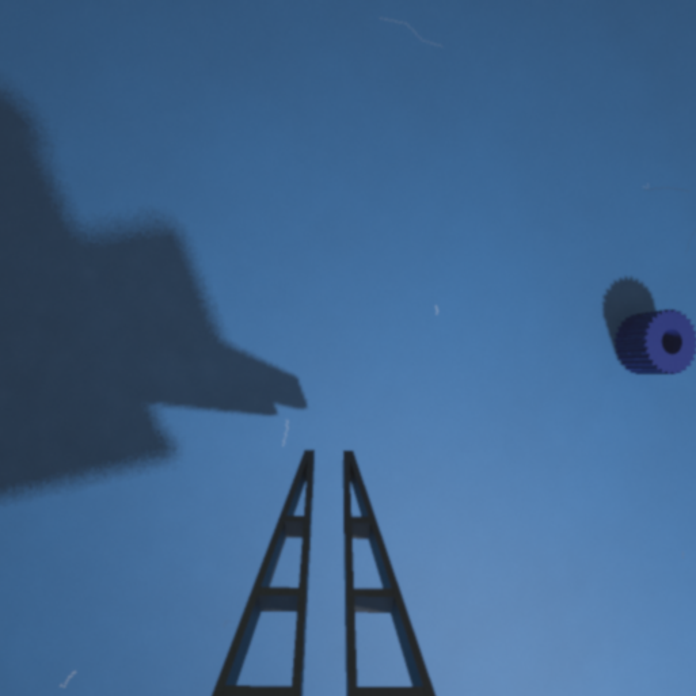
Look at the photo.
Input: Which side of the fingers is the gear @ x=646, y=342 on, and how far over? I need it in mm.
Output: Right: 114 mm
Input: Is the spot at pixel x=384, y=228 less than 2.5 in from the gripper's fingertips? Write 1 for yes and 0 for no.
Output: 0
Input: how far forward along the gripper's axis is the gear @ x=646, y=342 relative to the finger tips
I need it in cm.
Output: 4 cm
